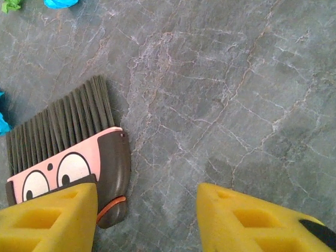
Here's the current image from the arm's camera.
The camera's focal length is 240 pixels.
The remaining forward travel before the fingers are even with the brush at (x=72, y=156) is 91 mm.
Relative to the jaws, the side-to-side position of the brush at (x=72, y=156) is 63 mm left.
